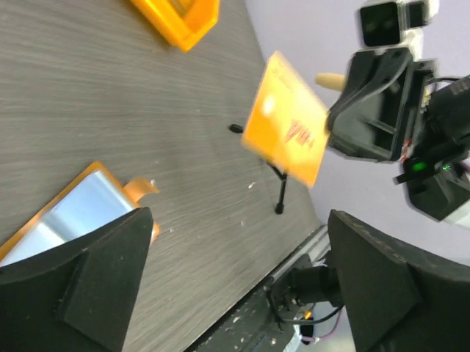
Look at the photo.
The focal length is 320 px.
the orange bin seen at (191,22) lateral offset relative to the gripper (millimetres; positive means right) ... -79
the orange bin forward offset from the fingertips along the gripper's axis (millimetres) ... 425
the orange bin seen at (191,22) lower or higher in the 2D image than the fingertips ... higher
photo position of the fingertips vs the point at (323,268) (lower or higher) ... higher
